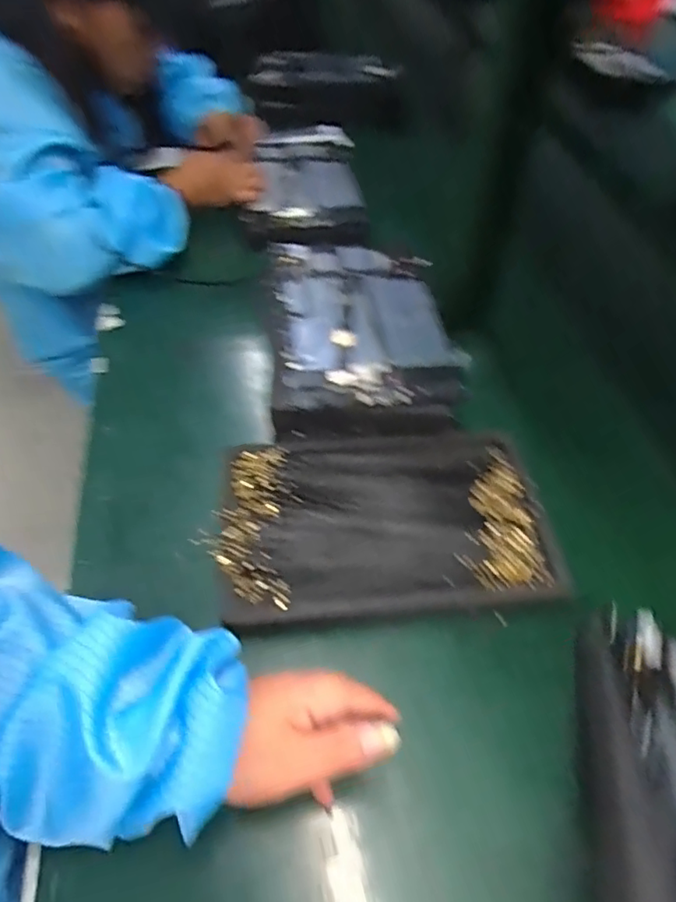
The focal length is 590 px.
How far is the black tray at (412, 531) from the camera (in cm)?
45.2
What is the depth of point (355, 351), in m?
0.55
